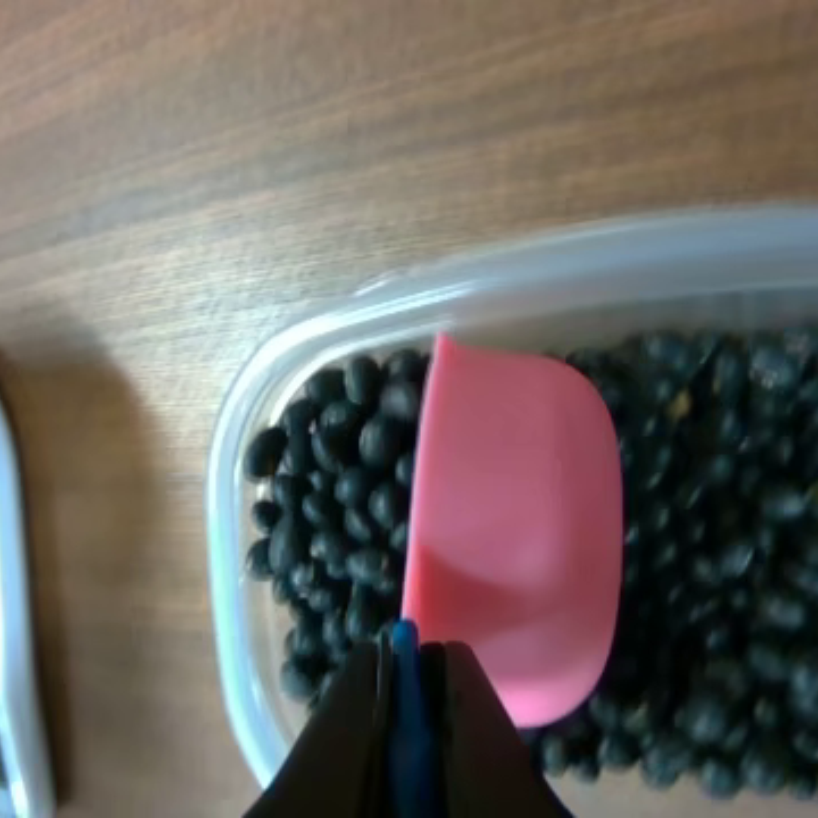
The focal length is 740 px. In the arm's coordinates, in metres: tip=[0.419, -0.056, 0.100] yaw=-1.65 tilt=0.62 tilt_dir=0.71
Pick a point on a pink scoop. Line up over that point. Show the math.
Pink scoop: at (514, 564)
Spot straight below the gripper: (487, 623)
Offset right in the image: about 0.002 m
Offset up in the image: about 0.009 m
Image right, in the arm's axes = (cos(yaw), sin(yaw)) = (cos(-1.65), sin(-1.65)) = (-0.079, -0.997)
Image up, in the arm's axes = (-sin(yaw), cos(yaw)) = (0.997, -0.079)
Move = offset right * image right + offset up * image up = 0.002 * (-0.079, -0.997) + 0.009 * (0.997, -0.079) = (0.009, -0.003) m
Goal = tip + move = (0.419, -0.056) + (0.009, -0.003) = (0.428, -0.059) m
Length of the move = sqrt(0.009^2 + (-0.003)^2) = 0.009 m
Lined up before moving (within 0.02 m)? 0.009 < 0.02, so yes
